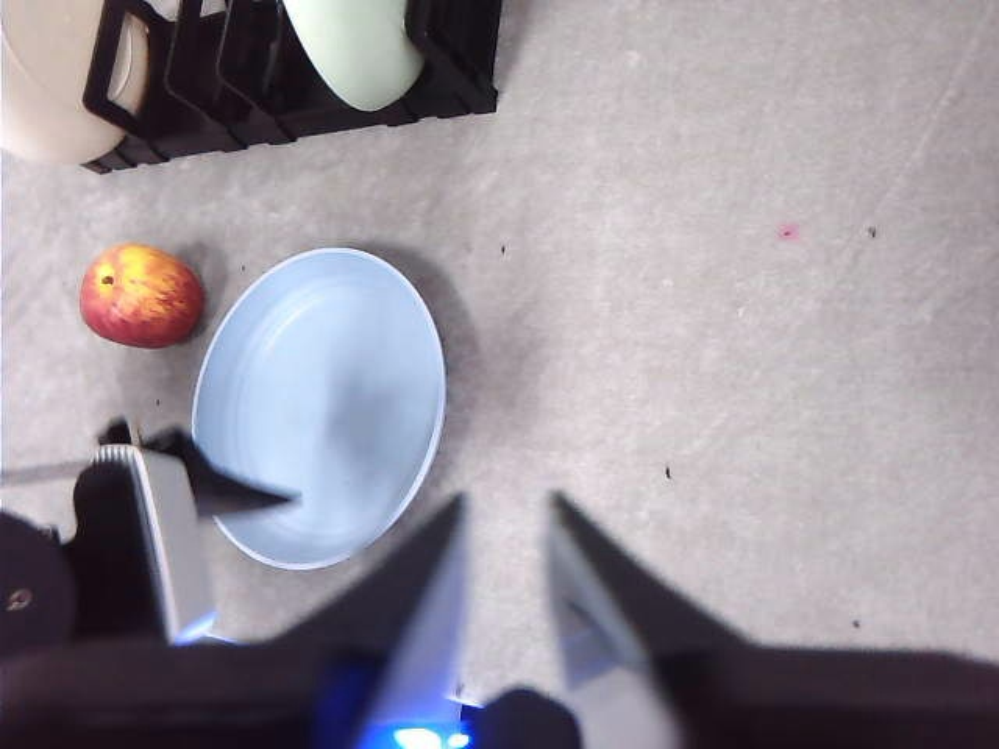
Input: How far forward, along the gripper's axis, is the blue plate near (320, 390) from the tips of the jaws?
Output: Approximately 0.316 metres.
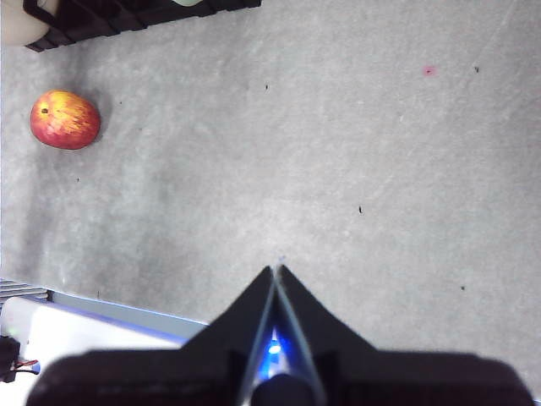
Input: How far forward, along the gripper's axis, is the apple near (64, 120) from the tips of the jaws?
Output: Approximately 0.352 metres.
